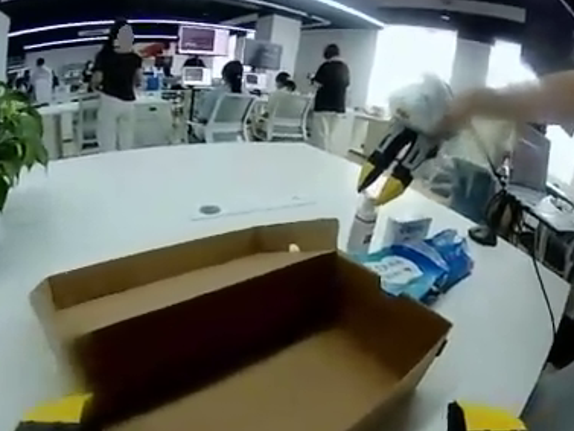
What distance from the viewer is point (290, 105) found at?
3224 millimetres

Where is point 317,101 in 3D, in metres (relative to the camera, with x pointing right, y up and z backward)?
(0.341, 1.277, -3.410)

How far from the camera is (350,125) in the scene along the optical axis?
13.372 feet

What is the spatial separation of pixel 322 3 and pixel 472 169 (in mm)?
4076

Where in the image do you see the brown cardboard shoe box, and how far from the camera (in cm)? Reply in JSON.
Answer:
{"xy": [261, 399], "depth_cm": 25.1}

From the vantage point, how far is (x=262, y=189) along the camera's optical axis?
758 millimetres

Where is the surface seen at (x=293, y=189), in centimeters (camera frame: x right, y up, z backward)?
(1.5, 6.4, -78.9)

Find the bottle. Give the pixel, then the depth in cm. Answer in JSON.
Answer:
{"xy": [361, 227], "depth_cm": 46.7}

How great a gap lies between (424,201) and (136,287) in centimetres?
81.7

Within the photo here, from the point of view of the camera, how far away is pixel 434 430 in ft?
0.766

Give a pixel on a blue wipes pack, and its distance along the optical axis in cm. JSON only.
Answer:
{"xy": [420, 265], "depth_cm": 45.5}

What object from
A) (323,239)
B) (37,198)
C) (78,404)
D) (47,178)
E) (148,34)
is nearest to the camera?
(78,404)

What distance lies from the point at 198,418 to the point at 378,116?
17.128 feet

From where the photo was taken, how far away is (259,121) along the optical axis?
328.5 cm

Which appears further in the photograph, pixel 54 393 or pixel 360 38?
pixel 360 38

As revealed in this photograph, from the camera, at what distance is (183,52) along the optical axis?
2872 mm

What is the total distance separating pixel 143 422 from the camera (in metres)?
0.205

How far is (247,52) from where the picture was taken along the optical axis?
3.380m

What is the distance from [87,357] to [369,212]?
15.57 inches

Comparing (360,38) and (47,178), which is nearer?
(47,178)
